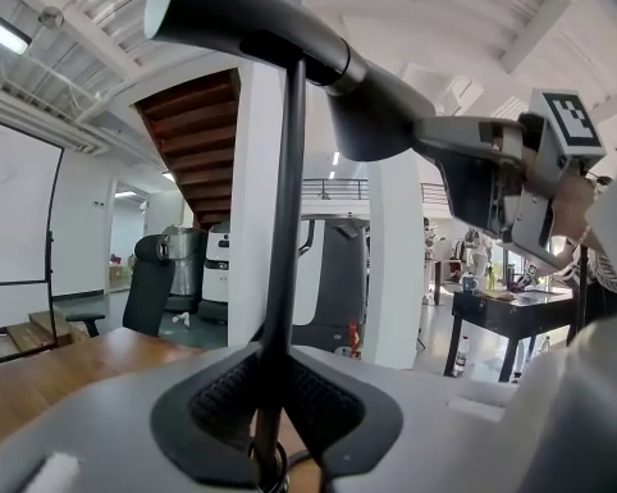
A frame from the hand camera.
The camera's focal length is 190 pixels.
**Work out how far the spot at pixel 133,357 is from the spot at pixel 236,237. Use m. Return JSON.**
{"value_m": 0.9}

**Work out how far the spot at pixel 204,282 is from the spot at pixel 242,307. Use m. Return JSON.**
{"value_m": 1.0}

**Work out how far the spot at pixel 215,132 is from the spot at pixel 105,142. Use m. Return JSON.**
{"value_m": 1.7}

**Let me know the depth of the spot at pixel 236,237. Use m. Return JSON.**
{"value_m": 1.2}

